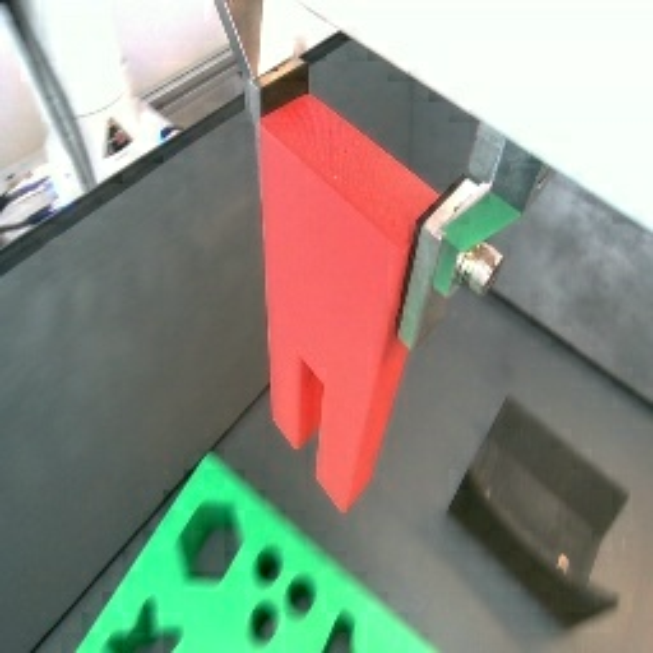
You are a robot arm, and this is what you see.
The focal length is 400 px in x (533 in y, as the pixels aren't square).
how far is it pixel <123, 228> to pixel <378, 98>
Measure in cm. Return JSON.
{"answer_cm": 35.7}
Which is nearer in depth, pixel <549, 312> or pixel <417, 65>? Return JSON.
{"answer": "pixel <417, 65>"}
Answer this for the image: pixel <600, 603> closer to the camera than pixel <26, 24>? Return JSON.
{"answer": true}
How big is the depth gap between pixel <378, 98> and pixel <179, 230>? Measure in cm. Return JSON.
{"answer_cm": 14.3}
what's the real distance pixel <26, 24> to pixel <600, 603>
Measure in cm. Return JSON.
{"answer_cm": 64.7}
